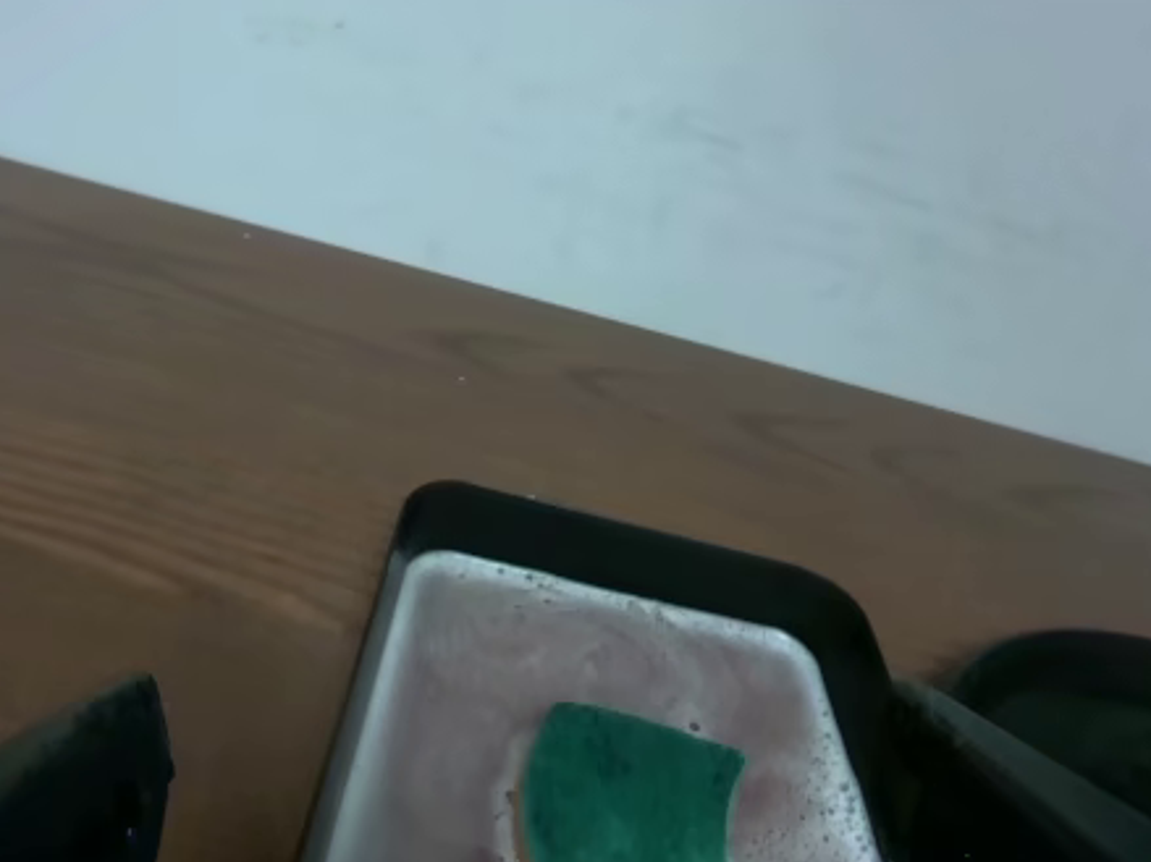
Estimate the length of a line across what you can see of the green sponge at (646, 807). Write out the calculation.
Physical size ≈ 6.2 cm
Opposite edges: (520, 791), (728, 818)
Apparent size = √((728 − 520)² + (818 − 791)²) = 210 px
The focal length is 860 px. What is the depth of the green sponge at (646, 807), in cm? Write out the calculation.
Depth = focal length × physical size ÷ apparent size = 860 × 6.2 ÷ 210 = 25.4 cm
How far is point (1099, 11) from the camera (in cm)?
49.3
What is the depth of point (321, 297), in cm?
52.0
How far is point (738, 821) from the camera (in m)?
0.28
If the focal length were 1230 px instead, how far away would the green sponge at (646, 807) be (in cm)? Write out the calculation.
Depth = focal length × physical size ÷ apparent size = 1230 × 6.2 ÷ 210 = 36.3 cm
